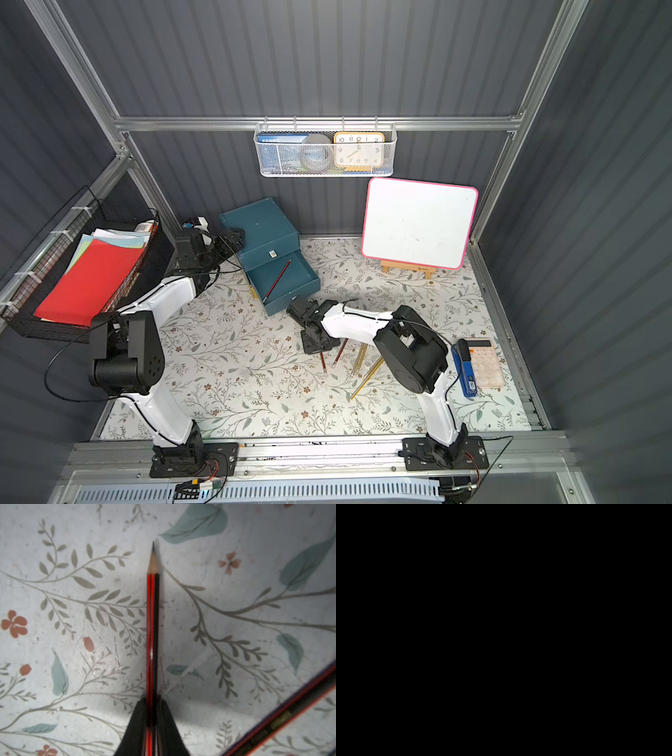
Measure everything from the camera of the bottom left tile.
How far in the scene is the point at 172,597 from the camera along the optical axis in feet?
0.268

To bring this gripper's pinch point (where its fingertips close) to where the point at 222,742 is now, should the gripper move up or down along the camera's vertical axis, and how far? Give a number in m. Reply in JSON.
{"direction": "down", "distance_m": 0.025}

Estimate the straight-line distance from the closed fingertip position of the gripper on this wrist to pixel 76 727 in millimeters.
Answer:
60

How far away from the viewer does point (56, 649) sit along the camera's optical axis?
8.4cm

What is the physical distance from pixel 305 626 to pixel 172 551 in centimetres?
8.6

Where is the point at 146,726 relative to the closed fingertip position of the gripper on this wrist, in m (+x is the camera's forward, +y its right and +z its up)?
(0.000, -0.005, -0.012)

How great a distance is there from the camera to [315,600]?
3.41 inches

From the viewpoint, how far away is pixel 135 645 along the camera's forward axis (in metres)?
0.087

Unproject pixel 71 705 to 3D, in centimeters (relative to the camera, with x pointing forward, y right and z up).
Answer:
(9.4, -6.9, -5.0)

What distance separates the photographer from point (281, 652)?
9.3 cm

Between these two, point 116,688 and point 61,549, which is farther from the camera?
point 116,688

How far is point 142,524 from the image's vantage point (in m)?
0.072

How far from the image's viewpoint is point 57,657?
0.281 ft

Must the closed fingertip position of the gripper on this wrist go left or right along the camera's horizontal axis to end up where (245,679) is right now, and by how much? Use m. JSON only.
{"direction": "right", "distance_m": 0.058}

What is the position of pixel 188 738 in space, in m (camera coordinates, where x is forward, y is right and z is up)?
(0.104, 0.014, -0.072)

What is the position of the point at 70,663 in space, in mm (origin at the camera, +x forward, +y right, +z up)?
(87, -64, -21)

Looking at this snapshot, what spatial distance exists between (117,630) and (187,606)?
4.4 cm

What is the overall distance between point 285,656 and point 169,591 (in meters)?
0.079

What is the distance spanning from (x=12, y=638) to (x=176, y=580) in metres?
0.110

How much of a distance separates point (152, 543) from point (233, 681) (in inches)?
3.60

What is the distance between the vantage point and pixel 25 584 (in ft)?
0.245

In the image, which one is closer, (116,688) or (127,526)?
(127,526)

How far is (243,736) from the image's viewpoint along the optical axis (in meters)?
0.105

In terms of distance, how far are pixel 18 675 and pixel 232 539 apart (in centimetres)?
15.5
